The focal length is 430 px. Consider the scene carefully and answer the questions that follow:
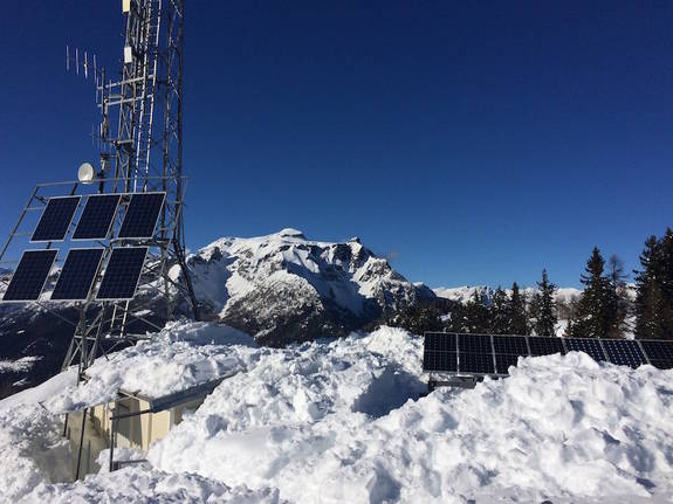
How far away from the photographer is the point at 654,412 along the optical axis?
751 centimetres

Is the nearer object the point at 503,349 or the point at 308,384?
the point at 308,384

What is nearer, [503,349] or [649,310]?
[503,349]

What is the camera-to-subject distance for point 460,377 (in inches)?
551

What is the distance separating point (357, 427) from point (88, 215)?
55.5 feet

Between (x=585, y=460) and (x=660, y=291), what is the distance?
151 feet

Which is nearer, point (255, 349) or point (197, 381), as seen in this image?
point (197, 381)

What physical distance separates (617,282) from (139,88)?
67197mm

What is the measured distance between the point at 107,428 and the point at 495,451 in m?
13.1

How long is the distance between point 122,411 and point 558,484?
13.1m

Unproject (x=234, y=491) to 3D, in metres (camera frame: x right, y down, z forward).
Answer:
(-1.74, 4.11, 7.37)

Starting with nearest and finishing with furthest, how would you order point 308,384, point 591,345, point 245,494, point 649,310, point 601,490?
1. point 601,490
2. point 245,494
3. point 308,384
4. point 591,345
5. point 649,310

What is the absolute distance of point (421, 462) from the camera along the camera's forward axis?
23.3ft

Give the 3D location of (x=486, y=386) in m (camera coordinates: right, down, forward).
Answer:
(3.22, 2.90, 9.26)

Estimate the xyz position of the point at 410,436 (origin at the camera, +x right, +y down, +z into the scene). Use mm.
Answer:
(1315, 3302, 7684)

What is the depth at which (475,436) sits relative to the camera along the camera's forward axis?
758 centimetres

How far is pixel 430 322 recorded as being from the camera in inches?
1813

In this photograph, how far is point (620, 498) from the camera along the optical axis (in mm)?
5814

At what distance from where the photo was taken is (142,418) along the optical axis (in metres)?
13.5

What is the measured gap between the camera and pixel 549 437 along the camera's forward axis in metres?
7.14

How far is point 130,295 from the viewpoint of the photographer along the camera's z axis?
676 inches

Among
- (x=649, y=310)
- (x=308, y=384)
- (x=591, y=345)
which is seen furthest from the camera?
(x=649, y=310)

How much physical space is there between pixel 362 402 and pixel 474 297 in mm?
49323
